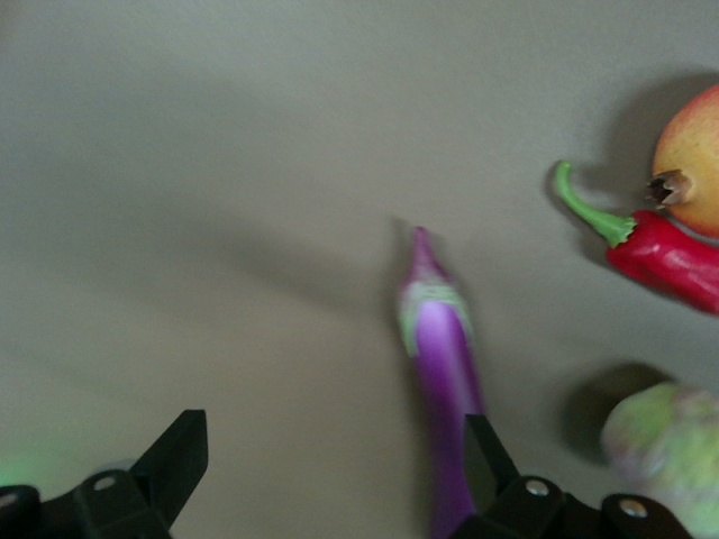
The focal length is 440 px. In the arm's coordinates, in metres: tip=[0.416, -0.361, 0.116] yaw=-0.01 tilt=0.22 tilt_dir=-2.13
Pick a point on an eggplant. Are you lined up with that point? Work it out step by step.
Eggplant: at (446, 382)
Going straight down, the gripper lands at: (368, 320)
Error right in the picture ≈ 0.047 m
Error up in the picture ≈ -0.020 m
Picture right, in the arm's axes = (cos(yaw), sin(yaw)) = (cos(-0.01), sin(-0.01)) = (1.000, -0.010)
Picture up, in the arm's axes = (-sin(yaw), cos(yaw)) = (0.010, 1.000)
Move = error right * picture right + error up * picture up = 0.047 * (1.000, -0.010) + (-0.020) * (0.010, 1.000) = (0.047, -0.020) m
New position = tip + move = (0.416, -0.361) + (0.047, -0.020) = (0.463, -0.381) m
Length of the move = sqrt(0.047^2 + (-0.020)^2) = 0.051 m
Lined up (within 0.02 m)? 0.051 >= 0.02, so no
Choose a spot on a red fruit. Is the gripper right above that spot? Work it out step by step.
Red fruit: at (697, 164)
Going straight down, the gripper lands at: (368, 320)
Error right in the picture ≈ 0.149 m
Error up in the picture ≈ 0.097 m
Picture right, in the arm's axes = (cos(yaw), sin(yaw)) = (cos(-0.01), sin(-0.01)) = (1.000, -0.010)
Picture up, in the arm's axes = (-sin(yaw), cos(yaw)) = (0.010, 1.000)
Move = error right * picture right + error up * picture up = 0.149 * (1.000, -0.010) + 0.097 * (0.010, 1.000) = (0.150, 0.096) m
New position = tip + move = (0.416, -0.361) + (0.150, 0.096) = (0.566, -0.265) m
Length of the move = sqrt(0.150^2 + 0.096^2) = 0.178 m
Lined up (within 0.02 m)? 0.178 >= 0.02, so no
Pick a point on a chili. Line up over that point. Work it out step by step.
Chili: at (662, 255)
Going straight down, the gripper lands at: (368, 320)
Error right in the picture ≈ 0.150 m
Error up in the picture ≈ 0.054 m
Picture right, in the arm's axes = (cos(yaw), sin(yaw)) = (cos(-0.01), sin(-0.01)) = (1.000, -0.010)
Picture up, in the arm's axes = (-sin(yaw), cos(yaw)) = (0.010, 1.000)
Move = error right * picture right + error up * picture up = 0.150 * (1.000, -0.010) + 0.054 * (0.010, 1.000) = (0.151, 0.052) m
New position = tip + move = (0.416, -0.361) + (0.151, 0.052) = (0.567, -0.309) m
Length of the move = sqrt(0.151^2 + 0.052^2) = 0.160 m
Already lined up (within 0.02 m)? 0.160 >= 0.02, so no
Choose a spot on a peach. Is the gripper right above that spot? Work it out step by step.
Peach: at (664, 450)
Going straight down, the gripper lands at: (368, 320)
Error right in the picture ≈ 0.154 m
Error up in the picture ≈ -0.041 m
Picture right, in the arm's axes = (cos(yaw), sin(yaw)) = (cos(-0.01), sin(-0.01)) = (1.000, -0.010)
Picture up, in the arm's axes = (-sin(yaw), cos(yaw)) = (0.010, 1.000)
Move = error right * picture right + error up * picture up = 0.154 * (1.000, -0.010) + (-0.041) * (0.010, 1.000) = (0.154, -0.043) m
New position = tip + move = (0.416, -0.361) + (0.154, -0.043) = (0.570, -0.404) m
Length of the move = sqrt(0.154^2 + (-0.043)^2) = 0.160 m
Lined up (within 0.02 m)? 0.160 >= 0.02, so no
